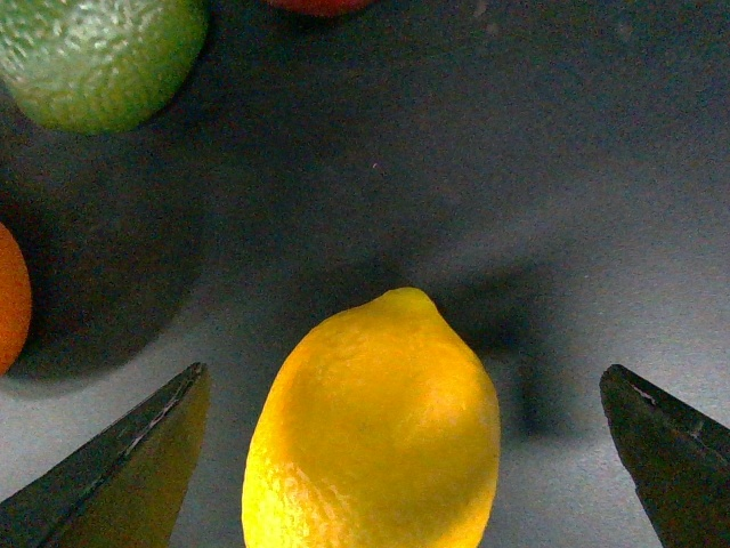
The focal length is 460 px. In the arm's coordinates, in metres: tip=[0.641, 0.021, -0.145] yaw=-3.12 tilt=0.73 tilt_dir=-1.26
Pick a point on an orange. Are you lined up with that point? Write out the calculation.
Orange: pixel (8, 298)
Going straight down, the gripper lands at: (400, 381)
Offset right in the image ≈ -0.150 m
Offset up in the image ≈ 0.023 m
Image right, in the arm's axes = (cos(yaw), sin(yaw)) = (cos(-3.12), sin(-3.12)) = (-1.000, -0.022)
Image up, in the arm's axes = (-sin(yaw), cos(yaw)) = (0.022, -1.000)
Move = offset right · image right + offset up · image up = -0.150 · (-1.000, -0.022) + 0.023 · (0.022, -1.000) = (0.151, -0.020) m
New position = tip + move = (0.641, 0.021) + (0.151, -0.020) = (0.792, 0.001) m
Distance to move = √(0.151² + (-0.020)²) = 0.152 m
Lined up (within 0.02 m)? 0.152 ≥ 0.02, so no
